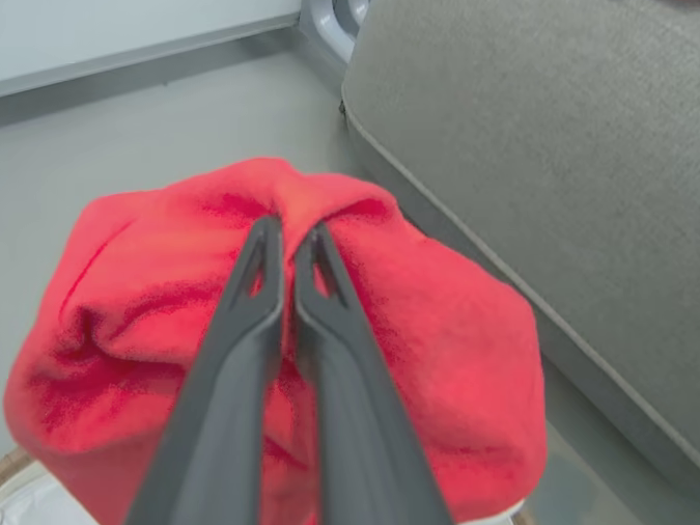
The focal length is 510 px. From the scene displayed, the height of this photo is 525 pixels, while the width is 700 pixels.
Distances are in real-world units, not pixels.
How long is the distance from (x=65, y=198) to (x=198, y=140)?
0.19 meters

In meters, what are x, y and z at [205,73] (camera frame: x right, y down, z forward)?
(-0.221, -0.294, 0.746)

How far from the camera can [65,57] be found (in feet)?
1.88

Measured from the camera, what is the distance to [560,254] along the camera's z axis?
0.43m

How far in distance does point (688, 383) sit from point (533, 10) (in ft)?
0.95

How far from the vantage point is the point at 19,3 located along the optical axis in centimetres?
49.2

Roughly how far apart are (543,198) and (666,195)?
0.08 m

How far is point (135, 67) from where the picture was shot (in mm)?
716

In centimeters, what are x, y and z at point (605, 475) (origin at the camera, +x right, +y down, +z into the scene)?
(24.5, 20.6, 52.6)

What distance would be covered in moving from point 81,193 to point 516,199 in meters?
0.48

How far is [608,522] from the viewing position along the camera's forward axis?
0.50 m

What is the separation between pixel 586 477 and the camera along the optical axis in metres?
0.52

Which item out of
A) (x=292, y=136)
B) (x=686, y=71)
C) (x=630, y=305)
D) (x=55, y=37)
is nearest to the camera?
(x=686, y=71)

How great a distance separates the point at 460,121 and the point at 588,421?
1.103 ft

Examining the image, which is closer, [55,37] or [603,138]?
[603,138]

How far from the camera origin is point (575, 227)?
408mm

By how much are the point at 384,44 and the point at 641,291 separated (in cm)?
30.3

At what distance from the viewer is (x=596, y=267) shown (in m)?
0.41

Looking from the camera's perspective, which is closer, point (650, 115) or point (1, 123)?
point (650, 115)

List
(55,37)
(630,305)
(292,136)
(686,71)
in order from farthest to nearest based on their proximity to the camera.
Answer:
1. (292,136)
2. (55,37)
3. (630,305)
4. (686,71)

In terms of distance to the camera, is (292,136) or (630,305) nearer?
(630,305)

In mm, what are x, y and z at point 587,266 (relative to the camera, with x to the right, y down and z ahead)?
(179, 2, 412)

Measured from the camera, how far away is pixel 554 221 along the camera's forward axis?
0.42m
